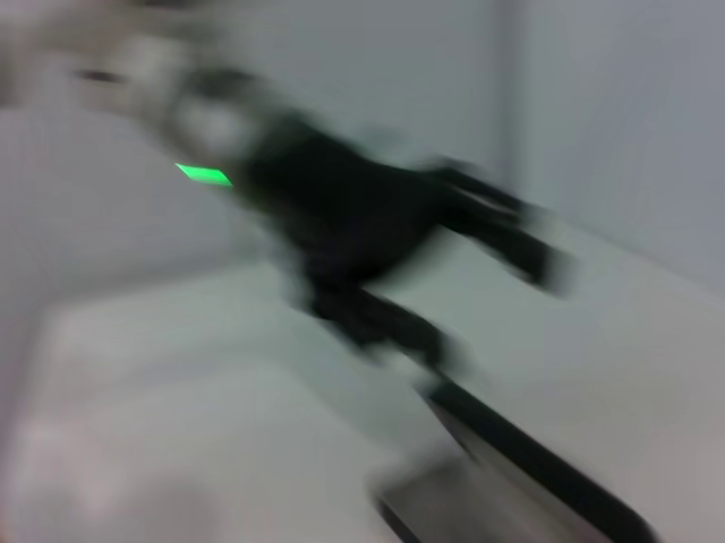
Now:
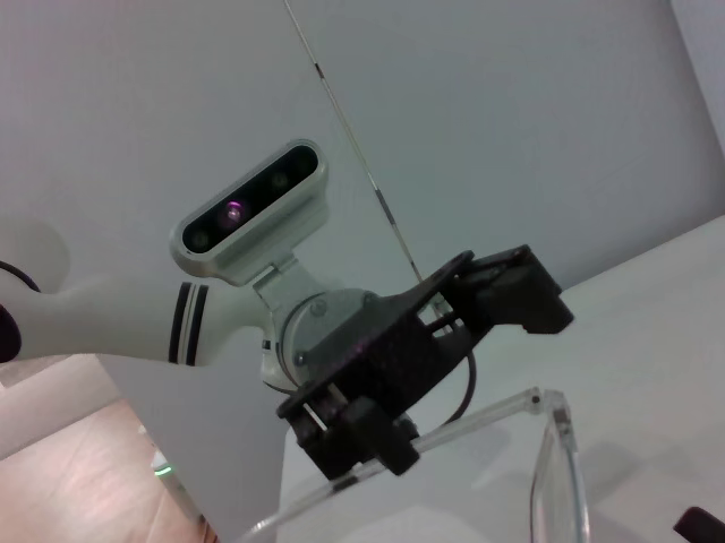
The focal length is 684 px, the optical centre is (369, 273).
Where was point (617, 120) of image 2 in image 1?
[414, 65]
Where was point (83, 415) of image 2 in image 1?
out of view
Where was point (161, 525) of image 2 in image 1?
out of view
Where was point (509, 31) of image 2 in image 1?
out of view
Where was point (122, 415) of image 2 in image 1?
out of view
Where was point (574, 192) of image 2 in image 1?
[365, 122]
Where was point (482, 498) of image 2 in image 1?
[238, 368]
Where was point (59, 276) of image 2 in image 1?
out of view
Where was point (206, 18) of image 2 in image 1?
out of view
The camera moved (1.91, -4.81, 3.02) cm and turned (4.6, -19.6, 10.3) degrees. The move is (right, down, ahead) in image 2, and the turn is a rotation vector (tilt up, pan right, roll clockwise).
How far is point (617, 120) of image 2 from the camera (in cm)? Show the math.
In image 1: (414, 65)
Lens distortion: small
With the camera's turn undone = (414, 65) rotated by (-4.6, 19.6, -10.3) degrees = (622, 84)
Parallax in y = 84 − 120 = -36 px
Pixels from centre = 84 − 273 = -189 px
Depth = (focal length × move down − pixels from centre × move ahead) / parallax = (684 × (-4.81) − (-189) × 3.02) / (-36) = (-3290.04 − (-570.78)) / (-36) = -2719.26 / (-36) = 75.5 cm
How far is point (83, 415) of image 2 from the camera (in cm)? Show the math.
In image 1: out of view, so can't triangulate
Estimated depth ≈ 374.9 cm
